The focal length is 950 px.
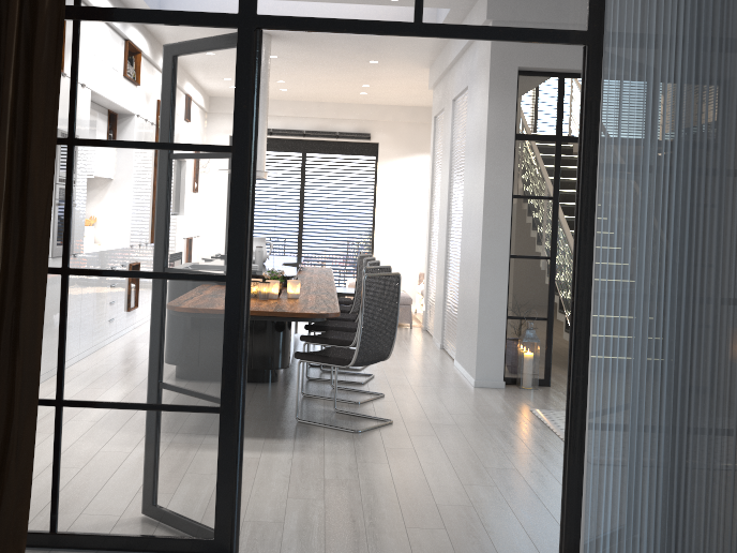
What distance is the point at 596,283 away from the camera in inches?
141

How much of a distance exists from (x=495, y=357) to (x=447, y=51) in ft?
12.8

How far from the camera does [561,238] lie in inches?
392

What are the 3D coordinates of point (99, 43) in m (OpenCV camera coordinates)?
(-1.07, -0.92, 3.68)

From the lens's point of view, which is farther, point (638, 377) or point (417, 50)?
point (417, 50)

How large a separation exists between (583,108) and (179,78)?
1613 mm

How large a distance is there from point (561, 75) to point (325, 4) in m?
4.83

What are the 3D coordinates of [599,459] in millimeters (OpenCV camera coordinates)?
(859, 678, 3621)

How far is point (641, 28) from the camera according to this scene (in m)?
3.54

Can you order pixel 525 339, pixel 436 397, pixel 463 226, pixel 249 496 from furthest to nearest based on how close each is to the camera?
pixel 463 226 → pixel 525 339 → pixel 436 397 → pixel 249 496

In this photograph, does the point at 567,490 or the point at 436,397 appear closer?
the point at 567,490

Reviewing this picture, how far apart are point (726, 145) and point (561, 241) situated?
21.1 ft

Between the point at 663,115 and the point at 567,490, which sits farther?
the point at 567,490

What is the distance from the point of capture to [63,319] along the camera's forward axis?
3.74m

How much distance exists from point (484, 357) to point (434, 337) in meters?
2.92

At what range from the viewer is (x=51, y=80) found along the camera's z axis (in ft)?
10.9

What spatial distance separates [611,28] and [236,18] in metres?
1.44

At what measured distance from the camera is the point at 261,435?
5.90 m

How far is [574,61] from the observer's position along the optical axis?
794cm

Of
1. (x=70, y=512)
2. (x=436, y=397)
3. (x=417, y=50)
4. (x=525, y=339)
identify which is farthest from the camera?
(x=417, y=50)

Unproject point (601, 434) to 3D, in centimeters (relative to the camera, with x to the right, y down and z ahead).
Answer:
(87, 59, 362)

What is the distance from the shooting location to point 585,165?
149 inches

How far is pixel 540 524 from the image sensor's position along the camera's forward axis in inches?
175
